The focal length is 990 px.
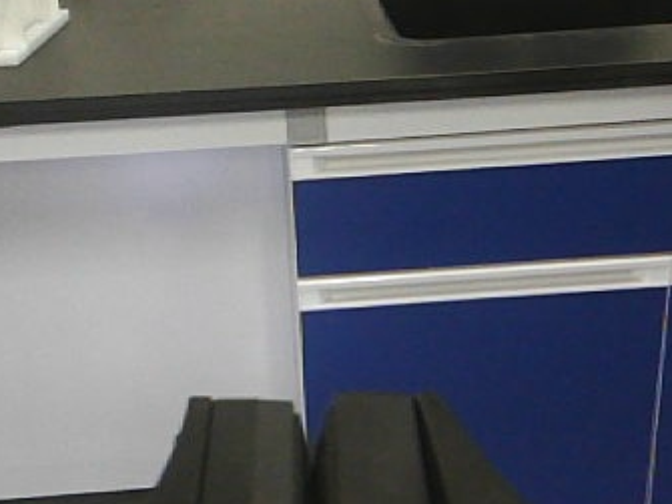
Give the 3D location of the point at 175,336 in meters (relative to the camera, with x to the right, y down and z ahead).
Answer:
(-0.237, 0.124, 1.469)

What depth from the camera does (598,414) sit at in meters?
1.12

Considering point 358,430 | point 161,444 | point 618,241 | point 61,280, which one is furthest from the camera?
point 161,444

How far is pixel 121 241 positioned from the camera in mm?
1398

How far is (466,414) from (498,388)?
45 mm

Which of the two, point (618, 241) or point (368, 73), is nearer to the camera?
point (368, 73)

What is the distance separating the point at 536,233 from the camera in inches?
40.52

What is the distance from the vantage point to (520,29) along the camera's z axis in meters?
1.46

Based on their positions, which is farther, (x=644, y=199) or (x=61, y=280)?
(x=61, y=280)

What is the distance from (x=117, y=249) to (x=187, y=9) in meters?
0.36

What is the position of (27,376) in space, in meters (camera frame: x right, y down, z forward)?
(-0.458, 0.184, 1.478)

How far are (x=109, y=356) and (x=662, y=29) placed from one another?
890mm

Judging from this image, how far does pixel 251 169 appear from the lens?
4.490 ft

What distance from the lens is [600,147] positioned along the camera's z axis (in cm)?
99.4

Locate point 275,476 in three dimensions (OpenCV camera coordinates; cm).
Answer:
(-0.6, 2.2, 9.9)

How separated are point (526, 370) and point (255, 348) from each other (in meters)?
0.51

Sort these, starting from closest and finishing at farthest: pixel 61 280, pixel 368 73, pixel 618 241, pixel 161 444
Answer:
pixel 368 73 < pixel 618 241 < pixel 61 280 < pixel 161 444

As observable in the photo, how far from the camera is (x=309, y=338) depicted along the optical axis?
1066 mm

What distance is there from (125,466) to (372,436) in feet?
4.99

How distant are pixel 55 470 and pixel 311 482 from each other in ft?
5.07

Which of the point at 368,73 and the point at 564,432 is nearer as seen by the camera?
the point at 368,73

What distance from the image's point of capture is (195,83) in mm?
946

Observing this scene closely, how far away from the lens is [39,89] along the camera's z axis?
94.6 cm
